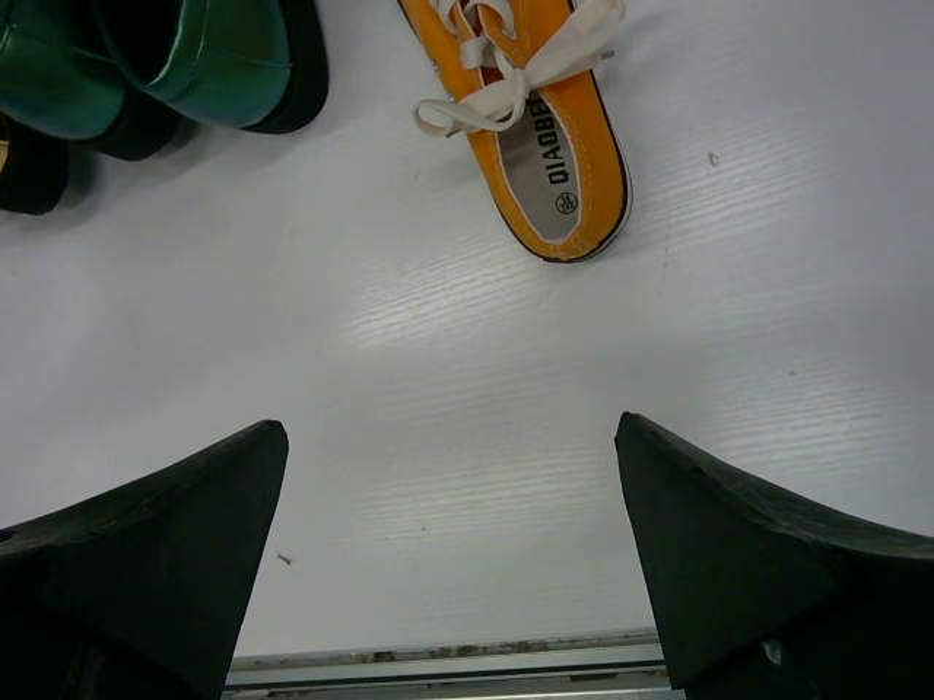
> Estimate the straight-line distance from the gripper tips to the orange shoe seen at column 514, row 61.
0.180 m
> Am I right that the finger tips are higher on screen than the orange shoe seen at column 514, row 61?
no
